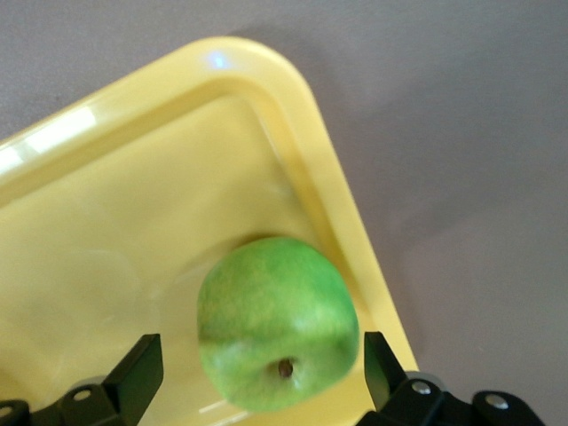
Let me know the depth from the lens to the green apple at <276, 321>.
approx. 145 millimeters

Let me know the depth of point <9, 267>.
approx. 189 millimeters

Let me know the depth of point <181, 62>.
approx. 123 millimeters

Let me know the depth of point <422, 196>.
approx. 197 millimeters

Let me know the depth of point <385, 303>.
approx. 187 millimeters

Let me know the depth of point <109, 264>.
approx. 195 millimeters

